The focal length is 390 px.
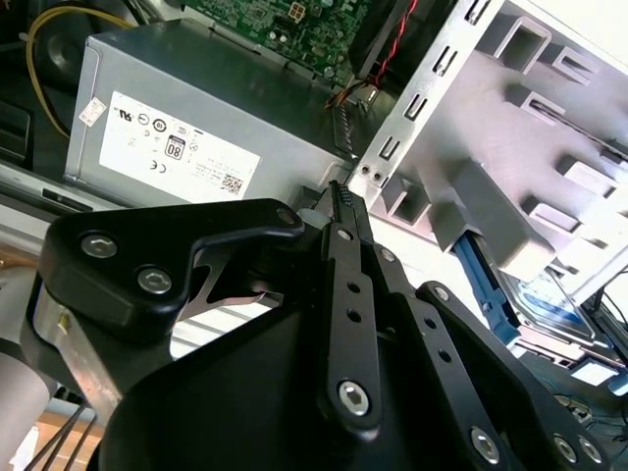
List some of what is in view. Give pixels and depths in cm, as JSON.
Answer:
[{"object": "power supply", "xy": [187, 137], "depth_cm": 19.8}, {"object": "disk", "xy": [561, 299], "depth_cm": 32.5}]

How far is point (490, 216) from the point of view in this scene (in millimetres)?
293

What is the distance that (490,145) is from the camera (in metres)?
0.351

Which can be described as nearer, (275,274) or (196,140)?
(275,274)

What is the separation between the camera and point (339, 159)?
202 millimetres

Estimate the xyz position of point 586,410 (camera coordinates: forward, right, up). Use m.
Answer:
(1.876, 1.335, -0.867)

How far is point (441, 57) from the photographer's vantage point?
0.161 m

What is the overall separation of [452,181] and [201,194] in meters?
0.252

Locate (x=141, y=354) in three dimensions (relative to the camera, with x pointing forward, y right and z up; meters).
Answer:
(0.070, -0.031, -0.022)

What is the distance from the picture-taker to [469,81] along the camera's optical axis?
32.3 centimetres

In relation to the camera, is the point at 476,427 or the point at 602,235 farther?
the point at 602,235

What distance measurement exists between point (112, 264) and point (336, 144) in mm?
158

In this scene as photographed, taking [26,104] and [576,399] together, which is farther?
[576,399]

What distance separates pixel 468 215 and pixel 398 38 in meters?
0.243

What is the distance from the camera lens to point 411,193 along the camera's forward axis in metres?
0.368

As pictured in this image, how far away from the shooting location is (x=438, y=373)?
0.076 metres

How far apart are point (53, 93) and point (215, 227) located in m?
0.309

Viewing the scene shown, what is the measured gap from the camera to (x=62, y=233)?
0.074 m
